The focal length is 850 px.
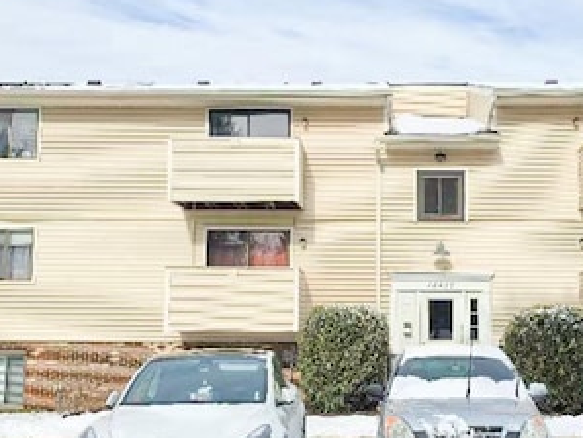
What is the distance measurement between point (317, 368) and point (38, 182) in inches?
327

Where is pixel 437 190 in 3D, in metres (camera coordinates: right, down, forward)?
(3.51, -0.68, 20.29)

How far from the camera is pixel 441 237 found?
65.5 ft

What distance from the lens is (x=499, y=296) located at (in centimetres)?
1958

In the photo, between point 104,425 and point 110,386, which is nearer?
point 104,425

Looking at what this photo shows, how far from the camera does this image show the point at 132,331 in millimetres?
20168

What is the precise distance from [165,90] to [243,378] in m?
12.6

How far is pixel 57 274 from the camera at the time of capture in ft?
67.0

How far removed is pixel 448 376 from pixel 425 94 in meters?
14.8

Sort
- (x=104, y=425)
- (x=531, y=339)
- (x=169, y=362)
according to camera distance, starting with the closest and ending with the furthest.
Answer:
(x=104, y=425) → (x=169, y=362) → (x=531, y=339)

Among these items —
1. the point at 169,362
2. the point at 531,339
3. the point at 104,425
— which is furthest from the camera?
the point at 531,339

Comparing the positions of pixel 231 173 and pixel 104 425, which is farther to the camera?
pixel 231 173

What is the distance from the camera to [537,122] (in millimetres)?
20275

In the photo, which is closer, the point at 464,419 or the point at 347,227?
the point at 464,419

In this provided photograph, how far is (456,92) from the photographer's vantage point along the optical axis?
22.9 m

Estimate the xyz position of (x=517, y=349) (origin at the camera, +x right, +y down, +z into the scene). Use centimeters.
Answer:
(470, 271, 1731)

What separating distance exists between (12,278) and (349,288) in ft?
26.0

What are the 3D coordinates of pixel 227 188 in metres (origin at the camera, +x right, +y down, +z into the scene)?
(-1.41, -0.67, 19.40)

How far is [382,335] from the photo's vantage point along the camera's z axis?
17.6 meters

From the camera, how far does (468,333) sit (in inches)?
764

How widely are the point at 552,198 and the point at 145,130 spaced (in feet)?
32.5

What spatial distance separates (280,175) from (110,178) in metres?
4.29

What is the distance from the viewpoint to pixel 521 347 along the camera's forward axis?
17.3 meters
